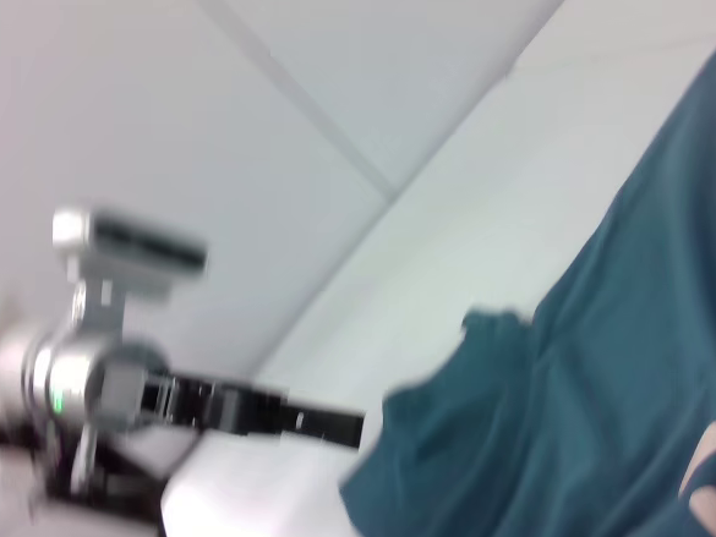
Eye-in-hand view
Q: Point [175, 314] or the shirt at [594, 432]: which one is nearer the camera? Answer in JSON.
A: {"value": "shirt at [594, 432]"}
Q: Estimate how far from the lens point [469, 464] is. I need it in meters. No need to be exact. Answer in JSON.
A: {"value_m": 0.42}
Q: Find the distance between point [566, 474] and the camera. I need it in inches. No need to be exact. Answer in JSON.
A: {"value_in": 15}
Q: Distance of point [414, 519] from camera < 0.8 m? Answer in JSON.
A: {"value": true}
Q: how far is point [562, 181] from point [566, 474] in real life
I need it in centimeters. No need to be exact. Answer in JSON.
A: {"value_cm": 29}
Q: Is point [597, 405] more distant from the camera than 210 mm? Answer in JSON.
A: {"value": true}
